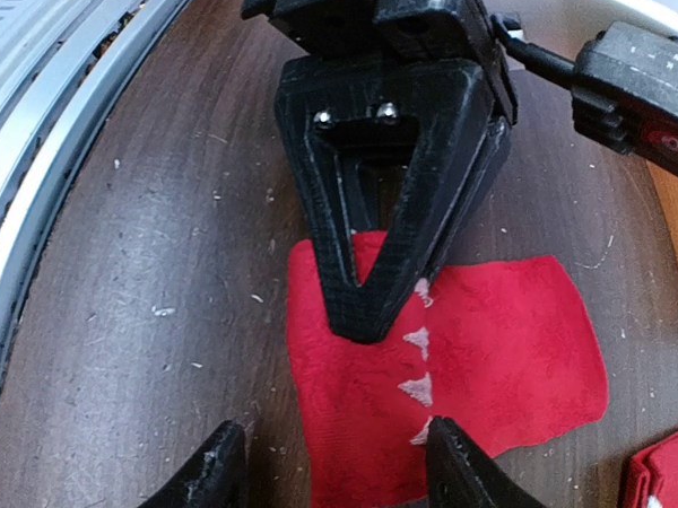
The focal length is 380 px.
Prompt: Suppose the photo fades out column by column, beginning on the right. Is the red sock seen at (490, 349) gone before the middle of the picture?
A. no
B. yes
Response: B

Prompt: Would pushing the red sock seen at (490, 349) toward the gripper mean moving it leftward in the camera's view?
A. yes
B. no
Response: A

